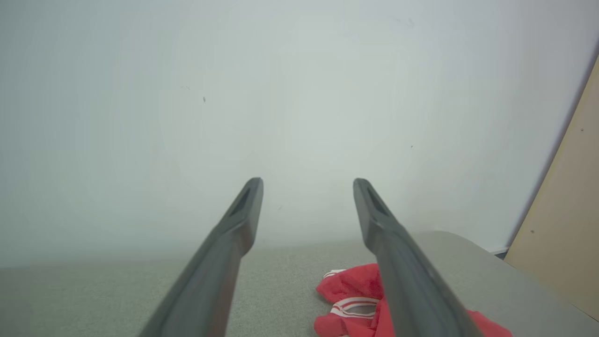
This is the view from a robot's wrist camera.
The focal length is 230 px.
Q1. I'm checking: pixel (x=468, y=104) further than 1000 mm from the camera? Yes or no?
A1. no

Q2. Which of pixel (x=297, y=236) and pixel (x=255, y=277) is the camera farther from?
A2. My answer is pixel (x=297, y=236).

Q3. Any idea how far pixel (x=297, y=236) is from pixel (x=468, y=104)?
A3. Approximately 630 mm.

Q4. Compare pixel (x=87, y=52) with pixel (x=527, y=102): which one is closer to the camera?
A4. Pixel (x=87, y=52) sits closer.

